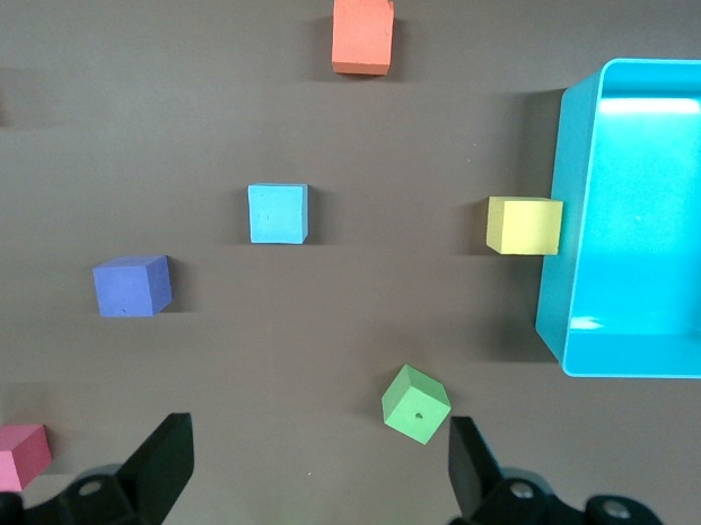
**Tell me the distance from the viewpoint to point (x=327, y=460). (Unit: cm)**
61.6

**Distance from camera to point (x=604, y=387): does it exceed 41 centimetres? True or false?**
True.

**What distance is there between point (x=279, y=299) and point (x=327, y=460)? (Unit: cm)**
24.6

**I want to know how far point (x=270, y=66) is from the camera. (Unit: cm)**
50.0

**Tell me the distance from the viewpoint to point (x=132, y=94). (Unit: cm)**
50.9

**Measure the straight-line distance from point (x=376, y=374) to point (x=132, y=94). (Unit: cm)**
45.7

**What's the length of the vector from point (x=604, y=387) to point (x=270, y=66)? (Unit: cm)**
59.5

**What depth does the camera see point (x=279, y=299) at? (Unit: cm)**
56.3

